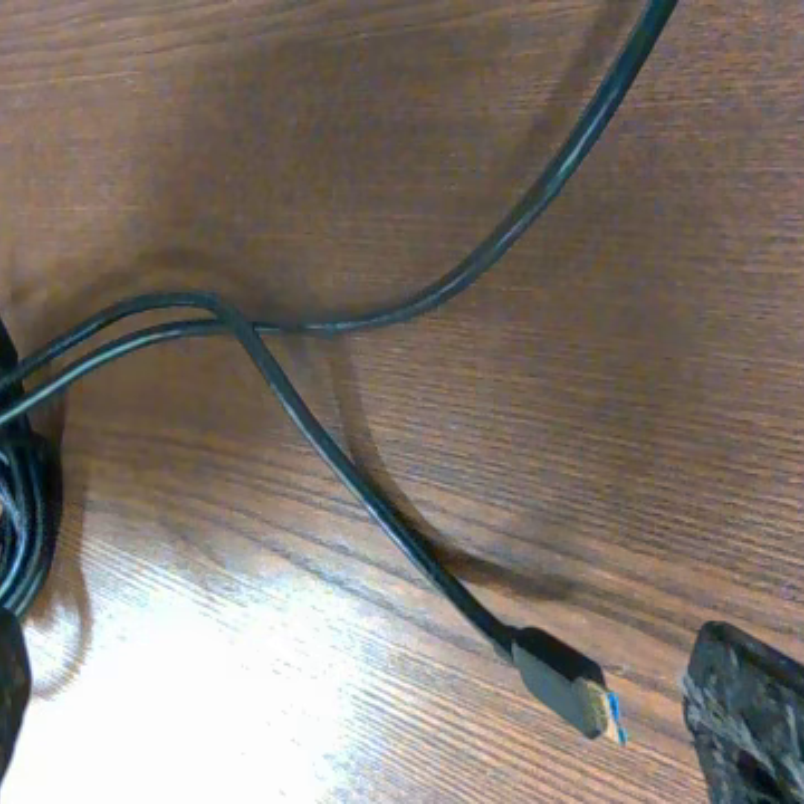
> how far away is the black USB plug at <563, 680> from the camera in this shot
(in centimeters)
I'd say 15.1 cm.
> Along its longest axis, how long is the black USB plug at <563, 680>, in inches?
Best guess, 1.1 in.
